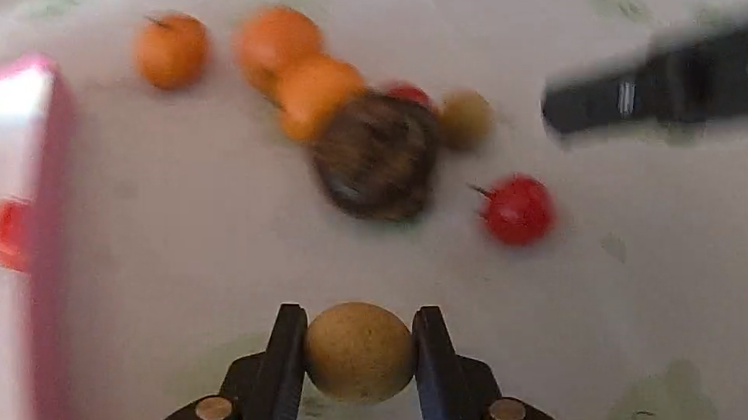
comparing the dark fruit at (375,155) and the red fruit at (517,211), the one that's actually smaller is the red fruit.
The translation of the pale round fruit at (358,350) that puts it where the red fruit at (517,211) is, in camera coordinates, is 6 centimeters to the right, 3 centimeters up and 7 centimeters forward.
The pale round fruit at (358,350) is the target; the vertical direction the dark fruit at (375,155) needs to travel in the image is down.
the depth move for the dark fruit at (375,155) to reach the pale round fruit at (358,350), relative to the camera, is closer
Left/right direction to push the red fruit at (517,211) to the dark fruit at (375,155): left.
